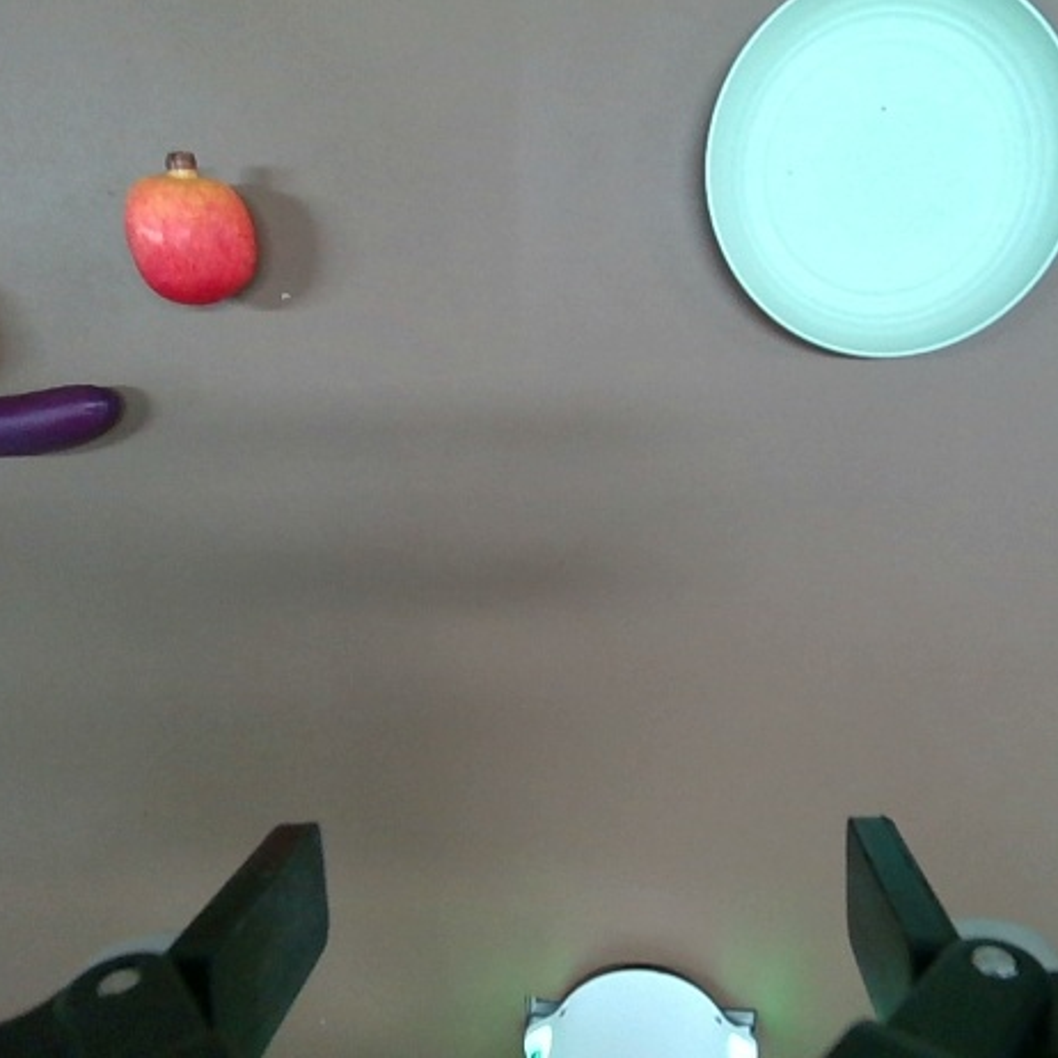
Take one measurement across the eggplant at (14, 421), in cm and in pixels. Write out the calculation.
Real span ≈ 3.8 cm
Endpoints: (13, 397), (16, 455)
Apparent span = sqrt((16 - 13)^2 + (455 - 397)^2) = 58 px
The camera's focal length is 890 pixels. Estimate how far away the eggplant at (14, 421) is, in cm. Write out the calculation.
Depth = focal length * real span / apparent span = 890 * 3.8 / 58 = 58.3 cm
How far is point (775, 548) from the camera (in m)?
0.61
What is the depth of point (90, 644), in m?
0.66
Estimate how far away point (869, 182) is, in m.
0.55
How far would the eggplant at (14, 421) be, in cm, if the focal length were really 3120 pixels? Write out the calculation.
Depth = focal length * real span / apparent span = 3120 * 3.8 / 58 = 204.4 cm
